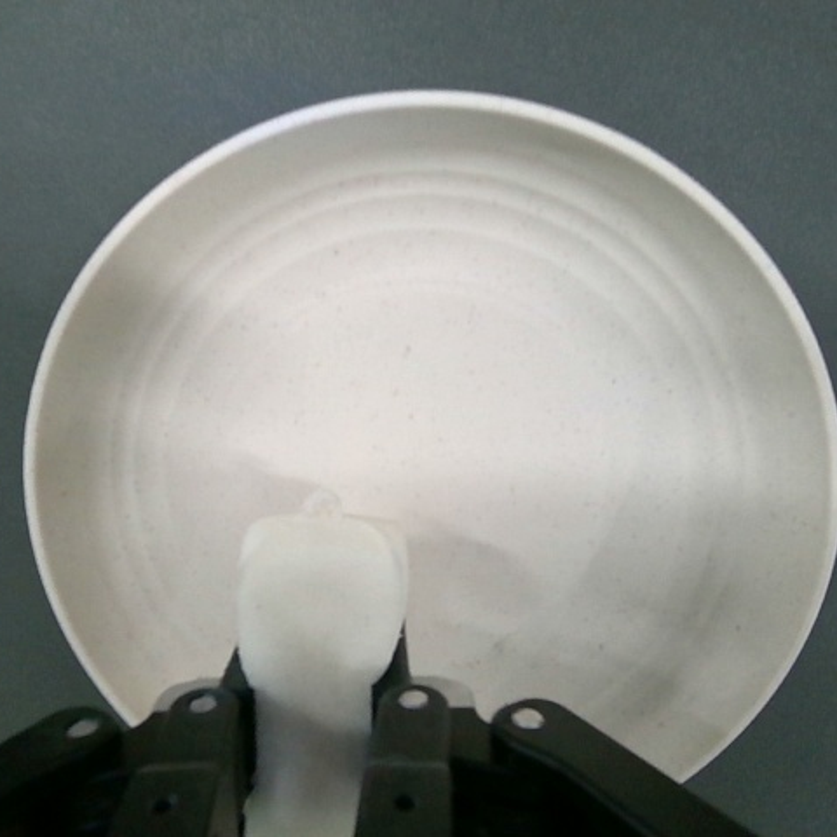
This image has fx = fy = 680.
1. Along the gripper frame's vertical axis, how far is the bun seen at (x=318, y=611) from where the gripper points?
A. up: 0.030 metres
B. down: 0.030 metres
A.
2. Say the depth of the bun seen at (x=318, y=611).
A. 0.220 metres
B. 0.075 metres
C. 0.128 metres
C.
